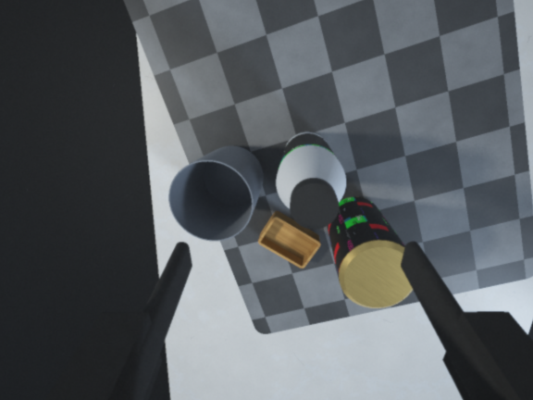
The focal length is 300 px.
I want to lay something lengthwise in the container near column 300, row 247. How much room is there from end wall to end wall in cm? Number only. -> 6.1
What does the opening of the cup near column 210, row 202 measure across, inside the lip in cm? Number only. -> 7.5
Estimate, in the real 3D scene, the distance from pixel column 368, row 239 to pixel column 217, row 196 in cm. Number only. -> 19.3
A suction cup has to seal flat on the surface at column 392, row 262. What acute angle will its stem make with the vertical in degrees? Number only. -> 0
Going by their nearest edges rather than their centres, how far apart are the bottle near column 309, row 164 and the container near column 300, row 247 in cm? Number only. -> 5.0
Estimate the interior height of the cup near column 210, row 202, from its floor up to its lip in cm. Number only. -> 9.2
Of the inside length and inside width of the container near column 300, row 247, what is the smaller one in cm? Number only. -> 3.6
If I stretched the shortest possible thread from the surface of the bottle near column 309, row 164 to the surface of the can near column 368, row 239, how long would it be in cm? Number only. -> 4.0
